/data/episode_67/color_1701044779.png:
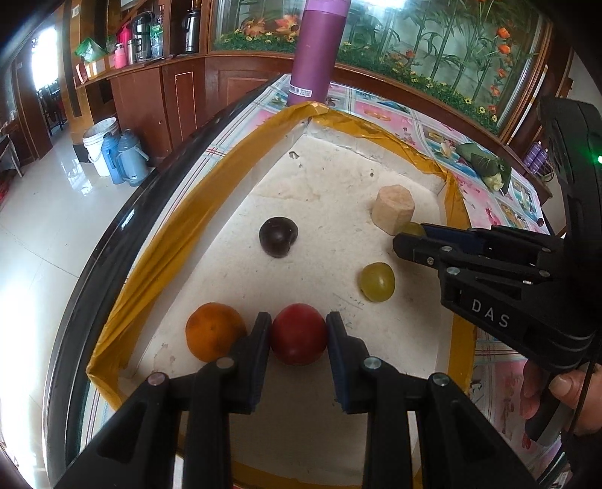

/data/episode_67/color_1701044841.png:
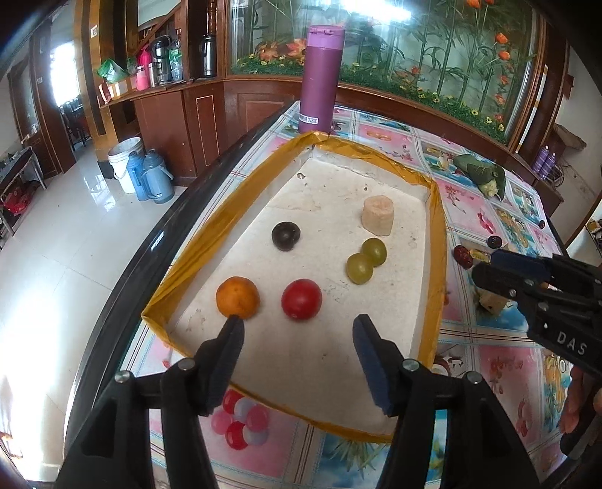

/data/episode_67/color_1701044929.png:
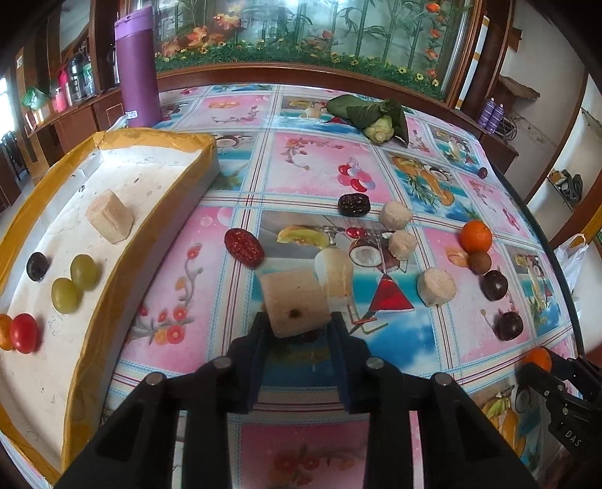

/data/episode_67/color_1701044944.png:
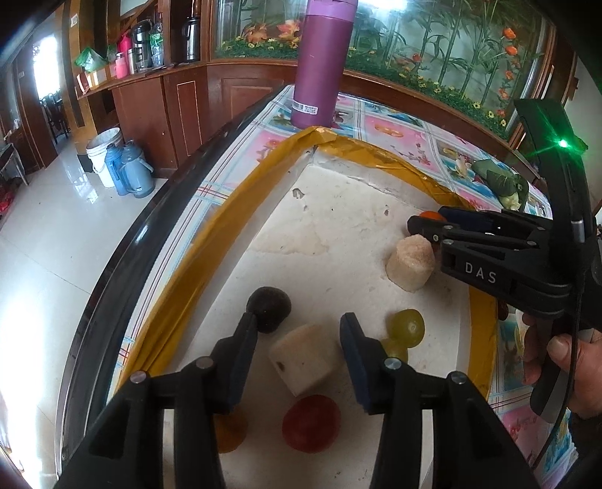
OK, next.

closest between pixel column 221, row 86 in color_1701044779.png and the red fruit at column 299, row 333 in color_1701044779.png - the red fruit at column 299, row 333 in color_1701044779.png
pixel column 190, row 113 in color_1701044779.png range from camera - 1038 millimeters
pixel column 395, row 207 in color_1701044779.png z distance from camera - 163 millimeters
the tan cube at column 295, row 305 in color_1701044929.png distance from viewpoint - 100 millimeters
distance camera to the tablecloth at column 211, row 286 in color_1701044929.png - 137 millimeters
